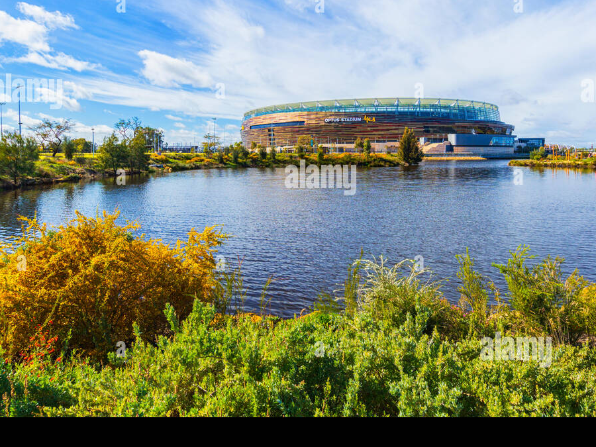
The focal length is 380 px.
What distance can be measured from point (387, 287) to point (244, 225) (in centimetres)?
1735

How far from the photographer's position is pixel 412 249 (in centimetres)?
1750

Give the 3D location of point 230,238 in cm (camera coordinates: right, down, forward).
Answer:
(-348, 73, 2000)

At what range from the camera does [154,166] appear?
78.8 m

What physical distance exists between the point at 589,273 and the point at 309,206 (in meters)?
19.9

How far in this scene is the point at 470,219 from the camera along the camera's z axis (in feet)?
80.2

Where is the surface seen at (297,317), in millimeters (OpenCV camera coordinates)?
(-2, 2536, 10388)

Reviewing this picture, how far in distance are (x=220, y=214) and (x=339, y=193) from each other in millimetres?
16157

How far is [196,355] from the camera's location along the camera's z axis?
396 centimetres

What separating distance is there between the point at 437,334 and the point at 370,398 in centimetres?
173

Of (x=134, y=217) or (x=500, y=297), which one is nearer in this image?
(x=500, y=297)

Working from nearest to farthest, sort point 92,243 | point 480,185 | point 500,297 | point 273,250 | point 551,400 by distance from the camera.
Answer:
1. point 551,400
2. point 92,243
3. point 500,297
4. point 273,250
5. point 480,185

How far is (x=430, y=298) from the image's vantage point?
7507 millimetres

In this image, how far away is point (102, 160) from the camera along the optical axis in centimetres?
6821

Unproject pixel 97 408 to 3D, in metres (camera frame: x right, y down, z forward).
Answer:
(-1.68, 1.55, 3.36)

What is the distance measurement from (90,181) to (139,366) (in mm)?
61827

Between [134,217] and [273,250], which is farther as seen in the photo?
[134,217]

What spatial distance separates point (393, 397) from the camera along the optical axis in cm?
377

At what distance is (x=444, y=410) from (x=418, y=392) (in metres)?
0.25

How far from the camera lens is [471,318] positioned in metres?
6.82

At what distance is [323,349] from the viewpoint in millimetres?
4197

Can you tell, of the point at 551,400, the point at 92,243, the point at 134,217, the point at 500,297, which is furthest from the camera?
the point at 134,217

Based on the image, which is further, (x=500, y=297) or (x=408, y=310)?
(x=500, y=297)
